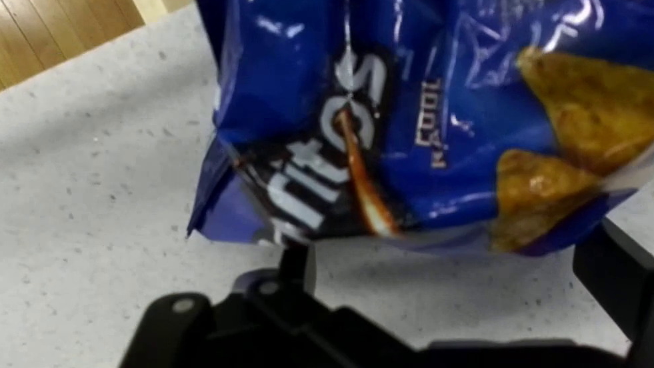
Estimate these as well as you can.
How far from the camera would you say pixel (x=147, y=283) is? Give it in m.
Its depth is about 0.201 m.

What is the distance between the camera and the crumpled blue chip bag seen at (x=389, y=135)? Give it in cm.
Approximately 9.9 cm.

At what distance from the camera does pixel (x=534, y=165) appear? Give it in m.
Maybe 0.094 m.

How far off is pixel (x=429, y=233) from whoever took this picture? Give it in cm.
It's 10.2 cm away.

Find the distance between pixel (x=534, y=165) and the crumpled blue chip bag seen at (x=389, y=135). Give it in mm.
Best guess: 29 mm.

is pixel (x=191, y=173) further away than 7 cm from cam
yep

